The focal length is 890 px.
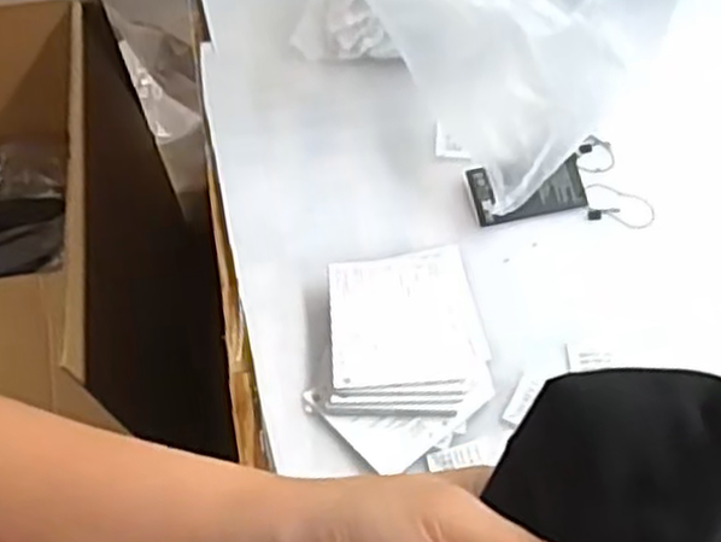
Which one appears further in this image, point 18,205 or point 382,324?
point 18,205

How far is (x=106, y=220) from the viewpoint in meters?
1.270

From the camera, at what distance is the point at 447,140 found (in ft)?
2.410

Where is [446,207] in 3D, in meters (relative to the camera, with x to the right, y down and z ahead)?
(0.070, -0.050, 0.707)

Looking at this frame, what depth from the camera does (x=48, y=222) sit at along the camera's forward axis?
3.961 feet

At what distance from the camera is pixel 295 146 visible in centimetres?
73.7

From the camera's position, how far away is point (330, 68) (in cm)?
78.2

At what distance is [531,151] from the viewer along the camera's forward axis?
0.644 m

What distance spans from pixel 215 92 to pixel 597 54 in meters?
0.324

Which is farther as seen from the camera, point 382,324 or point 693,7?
point 693,7

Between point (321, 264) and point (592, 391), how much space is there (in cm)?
41.2

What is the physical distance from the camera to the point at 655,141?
2.397 feet

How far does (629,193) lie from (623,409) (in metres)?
0.467

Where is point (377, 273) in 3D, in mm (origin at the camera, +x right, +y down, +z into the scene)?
(14, 3, 640)

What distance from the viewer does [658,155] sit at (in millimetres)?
725

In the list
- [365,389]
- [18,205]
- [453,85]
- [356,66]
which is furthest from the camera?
[18,205]

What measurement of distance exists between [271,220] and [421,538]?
1.454 feet

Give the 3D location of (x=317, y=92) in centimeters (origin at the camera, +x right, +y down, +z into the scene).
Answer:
(-3.3, -14.8, 76.4)

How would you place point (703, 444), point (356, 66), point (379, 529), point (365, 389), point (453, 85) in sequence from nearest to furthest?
point (703, 444) < point (379, 529) < point (365, 389) < point (453, 85) < point (356, 66)

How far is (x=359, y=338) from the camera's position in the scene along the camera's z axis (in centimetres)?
60.1

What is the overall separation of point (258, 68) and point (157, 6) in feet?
2.137

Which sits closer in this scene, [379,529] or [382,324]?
[379,529]

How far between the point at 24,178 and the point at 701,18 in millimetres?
891
